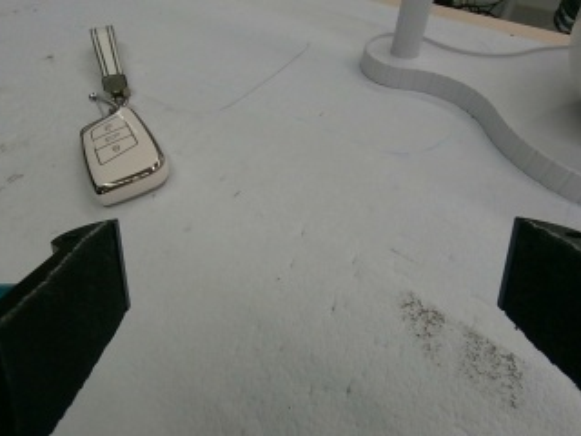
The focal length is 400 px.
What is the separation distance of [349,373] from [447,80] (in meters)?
0.21

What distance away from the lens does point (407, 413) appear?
0.465 feet

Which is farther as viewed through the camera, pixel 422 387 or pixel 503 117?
pixel 503 117

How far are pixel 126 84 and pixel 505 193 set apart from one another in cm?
24.6

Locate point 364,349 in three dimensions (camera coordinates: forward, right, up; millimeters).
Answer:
(157, 29, -52)

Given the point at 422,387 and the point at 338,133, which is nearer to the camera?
the point at 422,387

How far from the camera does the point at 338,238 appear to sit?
7.57 inches

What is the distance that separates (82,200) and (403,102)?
210 mm

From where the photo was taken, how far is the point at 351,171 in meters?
0.22

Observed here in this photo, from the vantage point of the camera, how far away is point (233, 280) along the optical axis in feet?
0.57

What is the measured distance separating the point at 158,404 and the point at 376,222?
127 millimetres

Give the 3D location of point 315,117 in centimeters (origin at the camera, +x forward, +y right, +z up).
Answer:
(25.8, 1.6, 6.5)

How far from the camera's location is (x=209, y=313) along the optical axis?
164mm

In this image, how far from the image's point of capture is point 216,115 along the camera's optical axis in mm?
256

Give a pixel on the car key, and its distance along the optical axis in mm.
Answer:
[120,153], 205 mm

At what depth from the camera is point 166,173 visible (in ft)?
0.68

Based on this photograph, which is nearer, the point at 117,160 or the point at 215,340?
the point at 215,340

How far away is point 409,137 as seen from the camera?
0.25 meters
